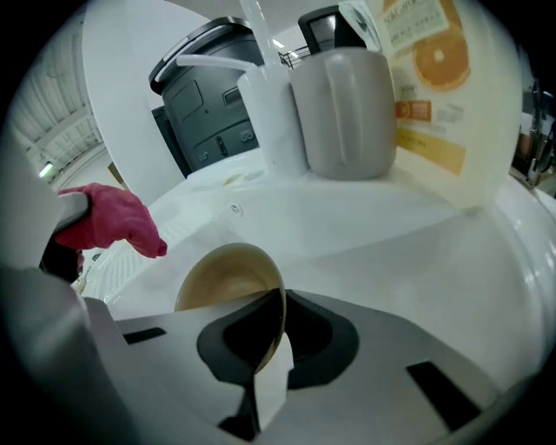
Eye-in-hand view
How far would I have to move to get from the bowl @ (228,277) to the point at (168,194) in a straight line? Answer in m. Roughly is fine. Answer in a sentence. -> The vector from the bowl @ (228,277) to the point at (168,194) has a length of 0.41 metres.
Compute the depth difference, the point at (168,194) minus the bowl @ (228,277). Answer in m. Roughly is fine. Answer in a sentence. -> How much farther the point at (168,194) is than the bowl @ (228,277) from the camera: 0.22 metres.
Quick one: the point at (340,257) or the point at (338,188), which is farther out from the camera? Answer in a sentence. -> Of the pair the point at (338,188) and the point at (340,257), the one farther out is the point at (340,257).
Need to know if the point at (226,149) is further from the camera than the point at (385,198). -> yes
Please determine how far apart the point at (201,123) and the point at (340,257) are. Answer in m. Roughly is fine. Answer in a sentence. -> In the real scene, the point at (201,123) and the point at (340,257) are separated by 0.65 metres, point to point.
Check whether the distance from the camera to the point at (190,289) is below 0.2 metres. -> yes
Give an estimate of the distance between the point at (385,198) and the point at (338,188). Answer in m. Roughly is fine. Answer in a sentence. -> The 3D distance between the point at (385,198) and the point at (338,188) comes to 0.04 metres.
